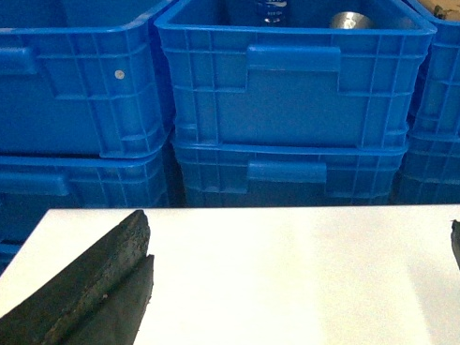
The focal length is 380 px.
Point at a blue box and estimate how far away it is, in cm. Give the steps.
Pixel: (305, 84)
Edge pixels: (167, 55), (421, 60)
Apparent span = √((421 − 167)² + (60 − 55)²) = 254 px
True span ≈ 29.0 cm
Distance from the camera = focal length × true span ÷ apparent span = 380 × 29.0 ÷ 254 = 43.4 cm
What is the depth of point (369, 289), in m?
0.375
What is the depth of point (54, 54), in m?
0.395
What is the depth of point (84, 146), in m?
0.461
